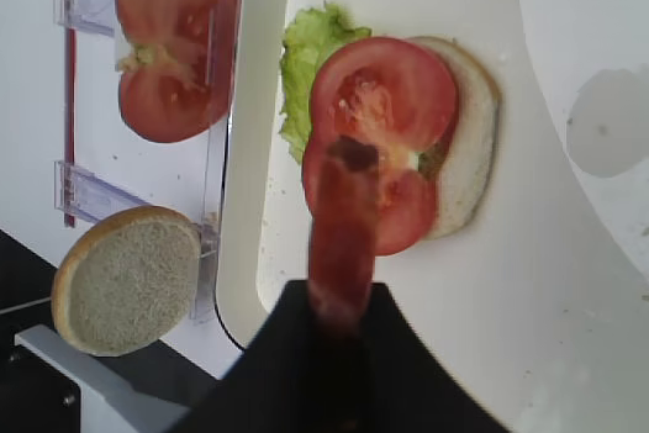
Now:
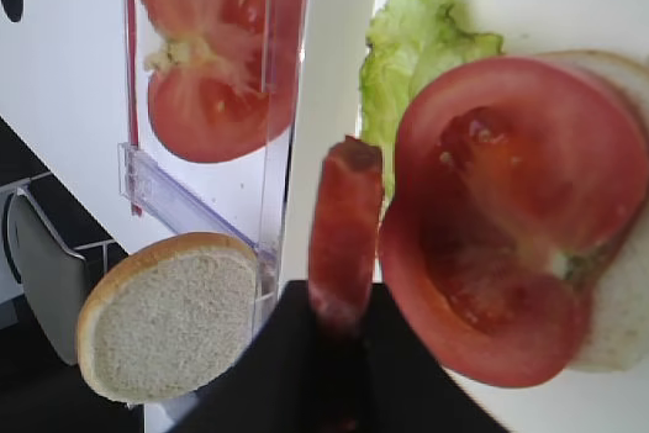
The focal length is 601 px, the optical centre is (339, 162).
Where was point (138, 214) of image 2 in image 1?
[72, 223]
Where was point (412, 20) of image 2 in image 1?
[313, 28]
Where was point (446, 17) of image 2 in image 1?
[335, 23]
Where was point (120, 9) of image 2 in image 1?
[61, 43]
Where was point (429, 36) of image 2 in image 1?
[326, 35]
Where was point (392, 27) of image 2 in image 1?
[300, 34]
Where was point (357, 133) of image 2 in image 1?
[276, 115]
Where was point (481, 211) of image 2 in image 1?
[366, 136]
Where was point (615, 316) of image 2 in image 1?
[449, 193]
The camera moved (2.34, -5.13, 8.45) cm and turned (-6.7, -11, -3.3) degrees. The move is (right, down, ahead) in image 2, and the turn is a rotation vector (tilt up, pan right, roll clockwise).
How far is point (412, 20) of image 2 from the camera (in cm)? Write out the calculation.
In image 1: (313, 28)
Lens distortion: small
Corrected for the turn = (313, 28) rotated by (6.7, 11, 3.3) degrees = (441, -48)
Parallax in y = -48 - 20 = -68 px
Pixels from centre = -48 - 162 = -210 px
Depth = (focal length * move down - pixels from centre * move ahead) / parallax = (601 * (-5.13) - (-210) * 8.45) / (-68) = (-3083.13 - (-1774.5)) / (-68) = -1308.63 / (-68) = 19.2 cm
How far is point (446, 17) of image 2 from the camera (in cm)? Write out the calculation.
In image 1: (335, 23)
Lens distortion: small
Corrected for the turn = (335, 23) rotated by (6.7, 11, 3.3) degrees = (464, -54)
Parallax in y = -54 - 17 = -71 px
Pixels from centre = -54 - 162 = -216 px
Depth = (focal length * move down - pixels from centre * move ahead) / parallax = (601 * (-5.13) - (-216) * 8.45) / (-71) = (-3083.13 - (-1825.2)) / (-71) = -1257.93 / (-71) = 17.7 cm
